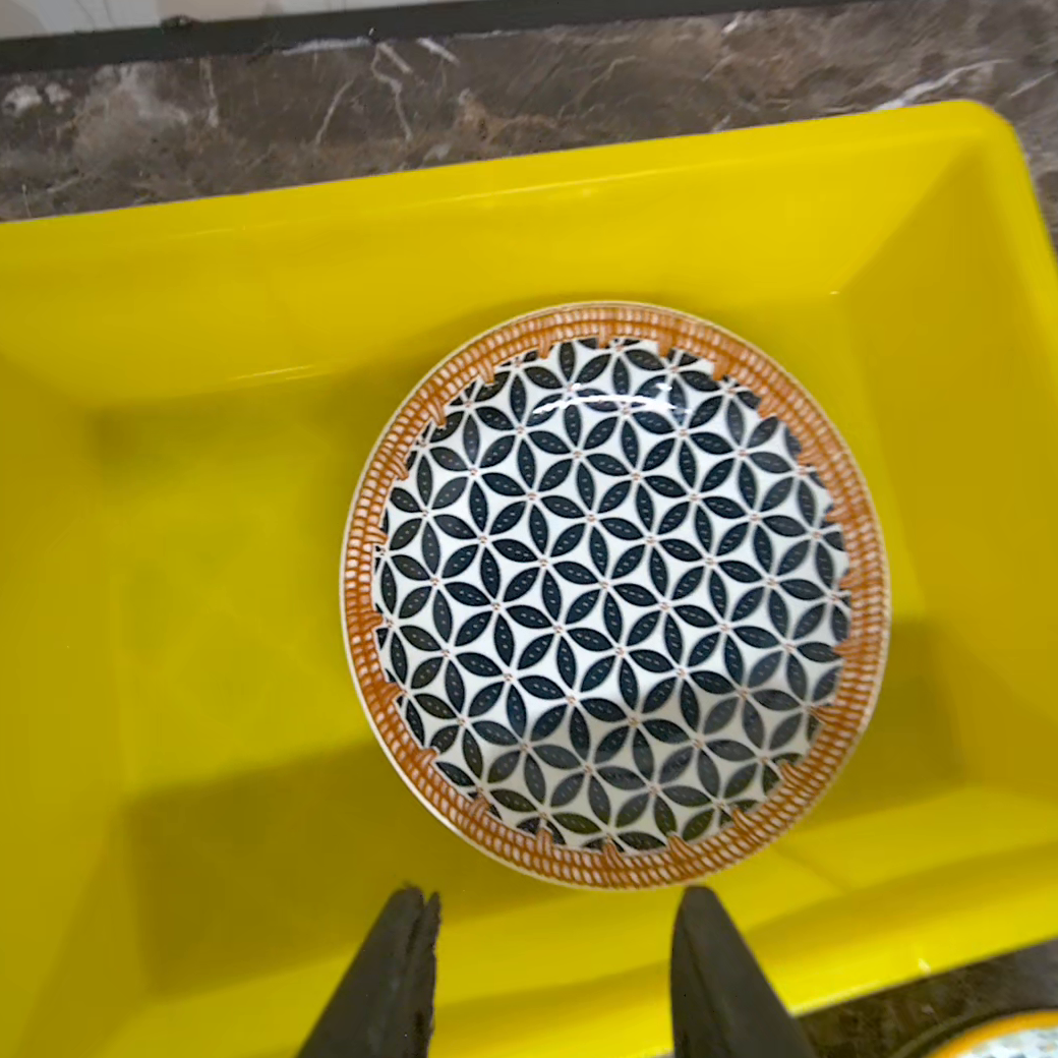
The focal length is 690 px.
Input: Is the black-white geometric plate located at <612, 587> down or up from the yellow plastic bin located at <322, 209>, going by the image?
Output: down
Input: In the frame, is the black-white geometric plate located at <612, 587> to the right or to the left of the yellow plastic bin located at <322, 209>?
Output: right
Input: Is the black-white geometric plate located at <612, 587> too wide for the fingers, given they open to 10 inches?
Output: no
